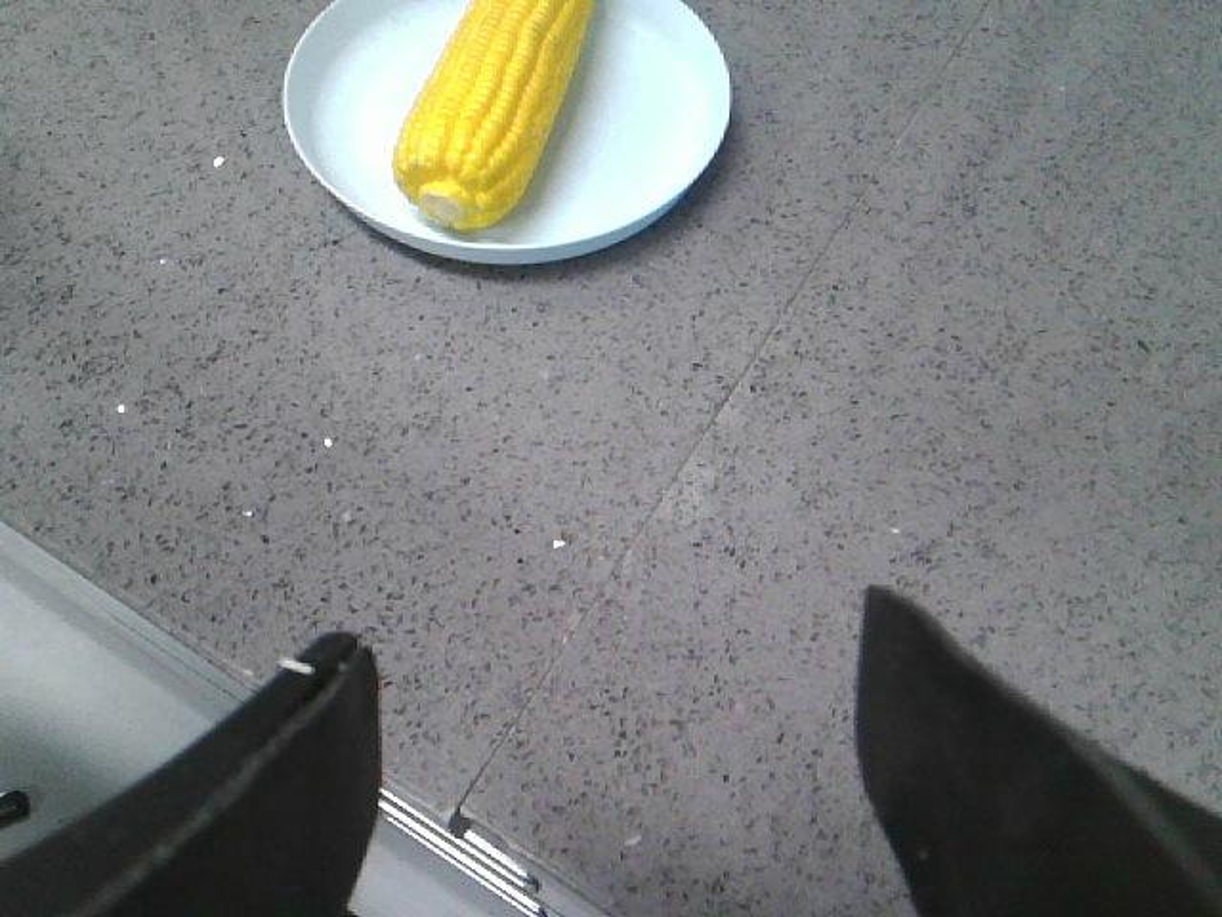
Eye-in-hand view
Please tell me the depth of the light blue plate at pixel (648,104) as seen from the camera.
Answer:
41.4 centimeters
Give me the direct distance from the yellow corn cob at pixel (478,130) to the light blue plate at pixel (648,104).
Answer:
10.2 centimeters
